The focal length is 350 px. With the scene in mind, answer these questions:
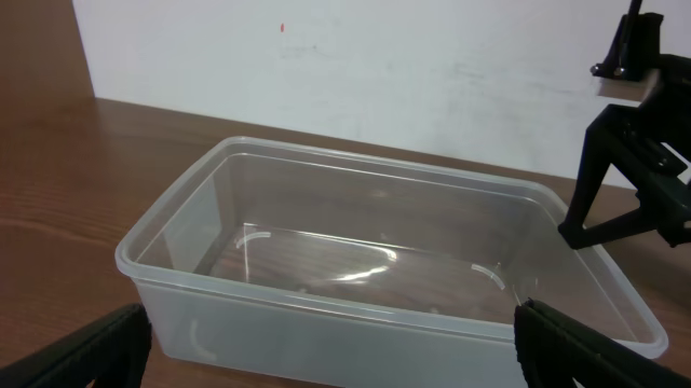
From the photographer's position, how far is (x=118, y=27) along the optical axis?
0.569 metres

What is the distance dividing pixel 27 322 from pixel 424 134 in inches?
20.98

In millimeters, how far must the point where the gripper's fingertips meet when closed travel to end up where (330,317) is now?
111

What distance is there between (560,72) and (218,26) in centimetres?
52.5

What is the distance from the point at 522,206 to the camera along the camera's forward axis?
338 millimetres

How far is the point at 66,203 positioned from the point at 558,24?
65.8 centimetres

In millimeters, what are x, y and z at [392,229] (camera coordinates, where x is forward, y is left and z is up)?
(375, -48, -36)

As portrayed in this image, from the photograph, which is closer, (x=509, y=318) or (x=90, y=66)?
(x=509, y=318)

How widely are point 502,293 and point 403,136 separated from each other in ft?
1.056

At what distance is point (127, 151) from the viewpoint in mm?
492

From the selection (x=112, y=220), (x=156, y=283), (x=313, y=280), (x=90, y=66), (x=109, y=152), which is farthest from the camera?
(x=90, y=66)

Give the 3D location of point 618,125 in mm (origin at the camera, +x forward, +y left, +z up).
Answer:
(198, -154, 40)

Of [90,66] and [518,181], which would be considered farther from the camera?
[90,66]

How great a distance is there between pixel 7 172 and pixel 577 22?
75.4 centimetres

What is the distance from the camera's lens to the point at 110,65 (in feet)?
1.981

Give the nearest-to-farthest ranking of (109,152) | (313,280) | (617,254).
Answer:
(313,280) < (617,254) < (109,152)

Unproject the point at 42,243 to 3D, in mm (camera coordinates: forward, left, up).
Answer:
(330, 290, -46)

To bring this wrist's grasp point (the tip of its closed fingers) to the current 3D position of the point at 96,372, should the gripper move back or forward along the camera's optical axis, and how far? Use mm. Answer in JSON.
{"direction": "back", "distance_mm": 28}

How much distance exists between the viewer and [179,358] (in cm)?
25.2

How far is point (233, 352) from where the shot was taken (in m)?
0.241

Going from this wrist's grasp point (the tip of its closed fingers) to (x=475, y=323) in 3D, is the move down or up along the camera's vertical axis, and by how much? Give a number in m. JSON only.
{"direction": "down", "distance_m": 0.040}

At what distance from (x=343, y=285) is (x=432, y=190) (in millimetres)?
126

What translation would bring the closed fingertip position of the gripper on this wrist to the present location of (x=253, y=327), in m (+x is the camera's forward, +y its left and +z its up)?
(0.124, 0.058, -0.049)

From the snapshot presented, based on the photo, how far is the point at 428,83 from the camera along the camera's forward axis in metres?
0.546

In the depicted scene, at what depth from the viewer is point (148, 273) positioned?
8.00 inches

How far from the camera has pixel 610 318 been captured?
22.2cm
